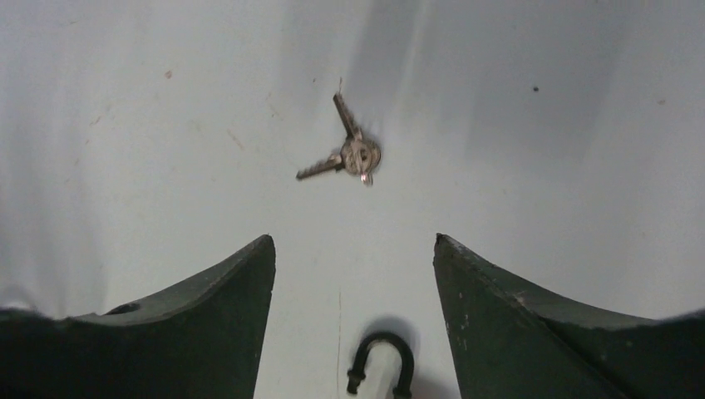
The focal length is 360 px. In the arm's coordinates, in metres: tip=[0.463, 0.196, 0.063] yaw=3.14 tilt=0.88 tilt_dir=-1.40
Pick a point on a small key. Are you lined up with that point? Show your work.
Small key: at (358, 157)
Spot straight below the gripper: (371, 230)
Gap right in the image ≈ -0.006 m
Gap up in the image ≈ 0.039 m
Image right, in the arm's axes = (cos(yaw), sin(yaw)) = (cos(3.14), sin(3.14)) = (-1.000, 0.002)
Image up, in the arm's axes = (-sin(yaw), cos(yaw)) = (-0.002, -1.000)
Move = gap right × image right + gap up × image up = -0.006 × (-1.000, 0.002) + 0.039 × (-0.002, -1.000) = (0.006, -0.039) m
New position = tip + move = (0.463, 0.196) + (0.006, -0.039) = (0.469, 0.157) m
Length of the move = √(0.006² + (-0.039)²) = 0.039 m
Lined up (within 0.02 m)? 0.039 ≥ 0.02, so no
